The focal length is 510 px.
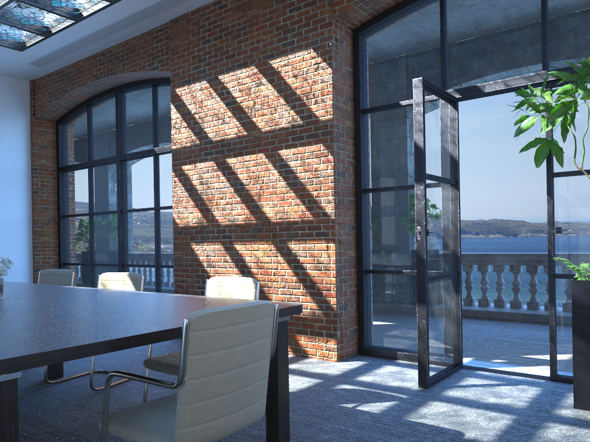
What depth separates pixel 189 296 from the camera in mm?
3555

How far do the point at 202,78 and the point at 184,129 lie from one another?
2.12 ft

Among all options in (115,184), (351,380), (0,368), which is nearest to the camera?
(0,368)

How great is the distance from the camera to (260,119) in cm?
552

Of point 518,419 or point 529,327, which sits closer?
point 518,419

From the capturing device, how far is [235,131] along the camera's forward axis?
5749 millimetres

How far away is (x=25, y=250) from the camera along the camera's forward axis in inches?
338

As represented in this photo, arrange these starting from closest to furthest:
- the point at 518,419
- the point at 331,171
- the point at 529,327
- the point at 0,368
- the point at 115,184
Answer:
the point at 0,368
the point at 518,419
the point at 331,171
the point at 529,327
the point at 115,184

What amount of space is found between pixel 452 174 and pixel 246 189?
87.6 inches

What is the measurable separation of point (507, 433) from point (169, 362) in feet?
7.07

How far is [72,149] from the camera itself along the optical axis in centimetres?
877

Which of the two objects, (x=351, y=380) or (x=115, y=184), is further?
(x=115, y=184)

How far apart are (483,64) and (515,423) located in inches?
120

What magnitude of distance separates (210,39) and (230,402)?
16.3ft

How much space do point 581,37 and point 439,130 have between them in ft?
4.23

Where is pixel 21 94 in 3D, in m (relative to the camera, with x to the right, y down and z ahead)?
(-4.59, -2.48, 8.58)

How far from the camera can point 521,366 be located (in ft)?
15.3

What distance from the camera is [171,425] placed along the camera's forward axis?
7.18 ft

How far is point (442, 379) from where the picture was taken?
14.0 feet

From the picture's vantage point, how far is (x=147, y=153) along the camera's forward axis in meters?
7.40

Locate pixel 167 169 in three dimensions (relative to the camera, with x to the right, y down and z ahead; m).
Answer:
(-1.80, -1.02, 7.23)

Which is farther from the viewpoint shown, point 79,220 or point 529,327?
point 79,220

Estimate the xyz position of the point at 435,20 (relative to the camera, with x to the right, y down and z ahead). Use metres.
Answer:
(1.33, -2.08, 4.81)
